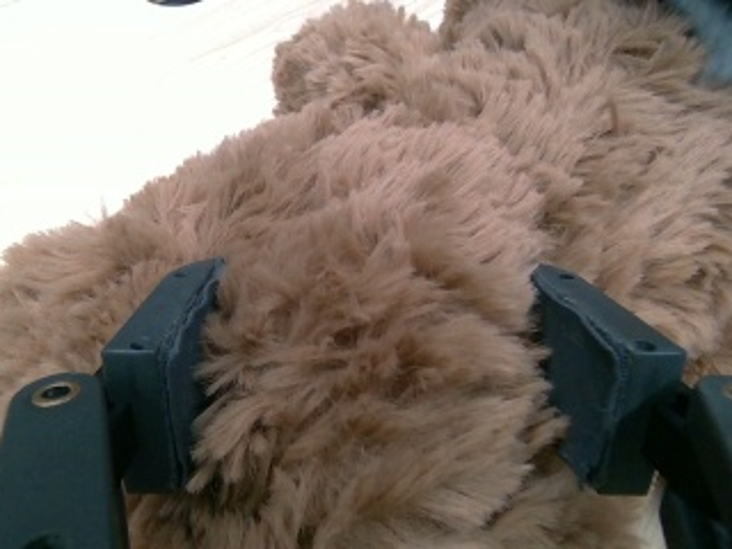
Operator: What is the distance between the camera and the surface at x=623, y=83? Reply in plain English.
Robot: Its depth is about 14.1 centimeters.
Operator: Estimate how far the surface at x=30, y=74 lies from the surface at x=14, y=142 in the physical scene. Reply in plain English.
Robot: ~5.7 centimeters
Operator: Who is nearer to the camera, the surface at x=30, y=74 or the surface at x=174, y=442? Reply in plain English.
Robot: The nearer one is the surface at x=174, y=442.
Operator: What's the difference between how far the surface at x=14, y=142 is and how far the surface at x=623, y=172 is from the camera? Reply in plain English.
Robot: It's 10.6 centimeters deeper.
Operator: How much distance separates the camera from the surface at x=154, y=142? Reply in plain English.
Robot: I'd estimate 23.3 centimeters.
